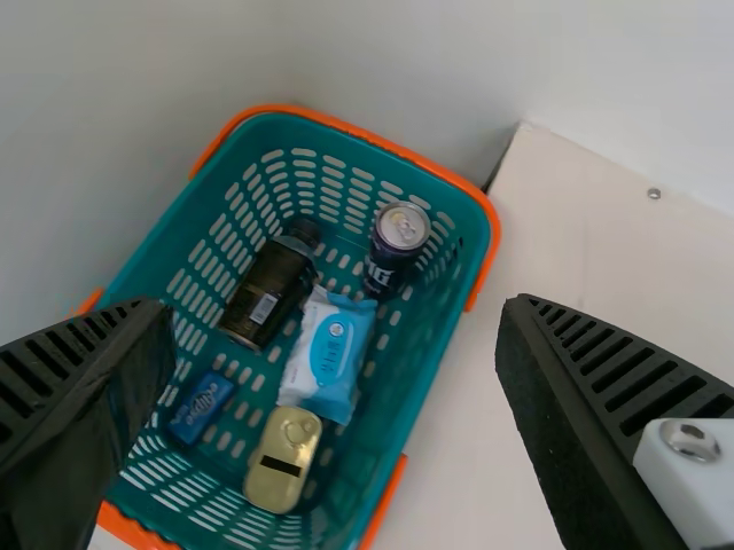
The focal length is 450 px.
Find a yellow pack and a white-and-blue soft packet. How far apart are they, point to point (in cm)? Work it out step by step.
Yellow pack: pixel (283, 461), depth ~ 45.1 cm
White-and-blue soft packet: pixel (327, 354), depth ~ 48.9 cm
Offset in the image plane ~ 10.9 cm
Depth offset = 48.9 - 45.1 = 3.8 cm
Straight-line distance = sqrt(offset in the image plane**2 + depth offset**2) = sqrt(10.9**2 + 3.8**2) = 11.5 cm
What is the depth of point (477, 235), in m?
0.410
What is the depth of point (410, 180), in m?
0.456
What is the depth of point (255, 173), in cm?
46.5
